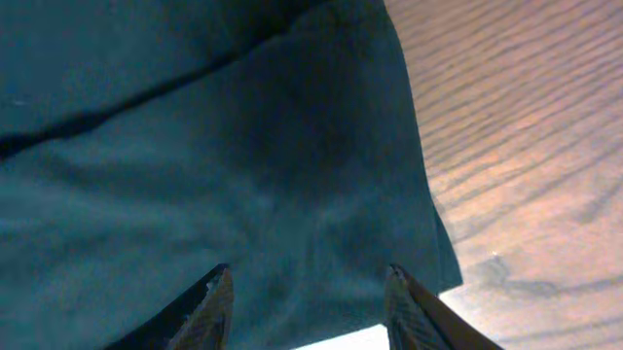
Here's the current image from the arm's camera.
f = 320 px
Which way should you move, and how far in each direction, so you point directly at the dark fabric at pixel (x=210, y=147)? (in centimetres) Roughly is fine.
Left: 4 centimetres and up: 2 centimetres.
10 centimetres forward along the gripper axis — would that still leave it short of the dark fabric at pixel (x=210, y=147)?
No.
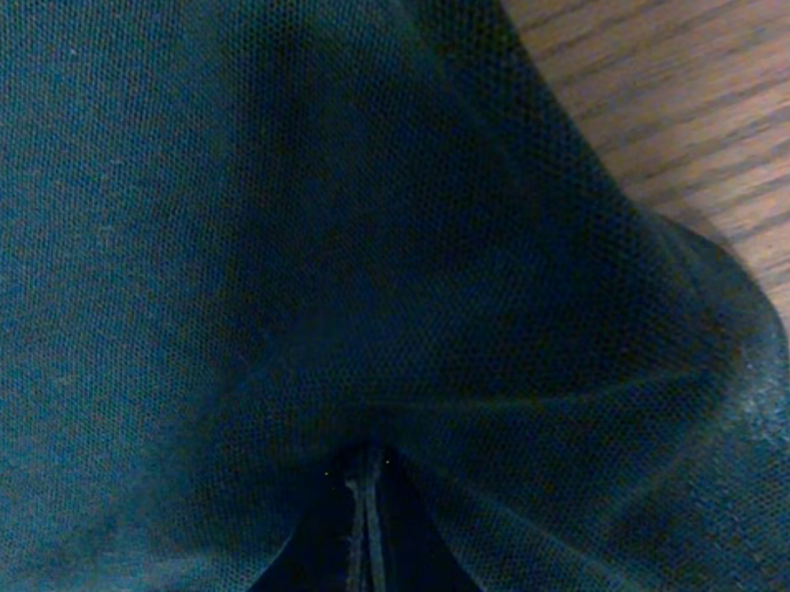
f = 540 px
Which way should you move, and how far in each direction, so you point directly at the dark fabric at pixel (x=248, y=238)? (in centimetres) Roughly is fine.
Left: 2 centimetres and up: 4 centimetres.
